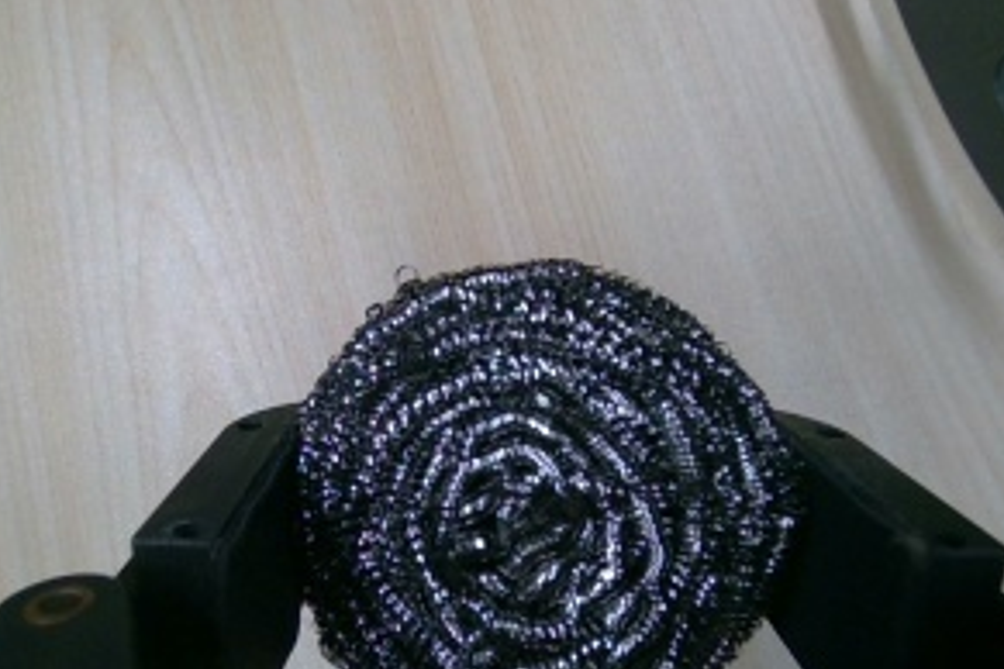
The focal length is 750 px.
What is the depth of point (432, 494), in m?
0.068
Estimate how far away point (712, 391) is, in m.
0.069
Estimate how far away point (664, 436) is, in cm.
6.8
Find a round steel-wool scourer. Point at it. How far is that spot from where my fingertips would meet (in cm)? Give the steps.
Where the fingertips would meet: at (513, 443), depth ≈ 11.2 cm
Round steel-wool scourer: at (550, 463), depth ≈ 6.7 cm
Forward = object depth - fingertip depth = 6.7 - 11.2 = -4.5 cm
Right of the fingertips ≈ 0.0 cm
Down from the fingertips ≈ -0.1 cm
Total distance = sqrt(forward^2 + right^2 + down^2) = sqrt((-4.5)^2 + 0.0^2 + (-0.1)^2) = 4.5 cm
